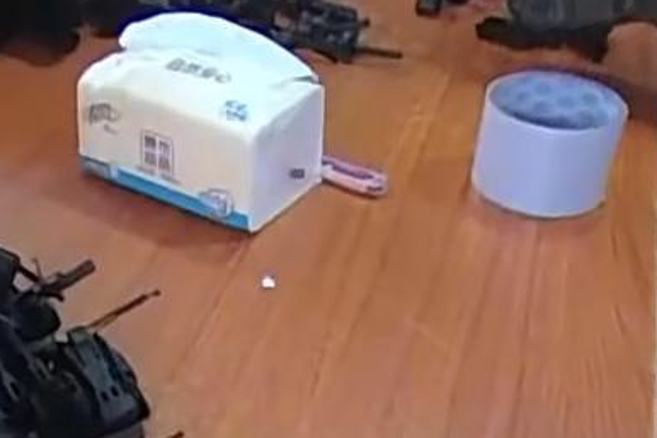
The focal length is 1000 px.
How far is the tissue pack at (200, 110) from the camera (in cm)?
63.7
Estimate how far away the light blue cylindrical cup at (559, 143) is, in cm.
64.7
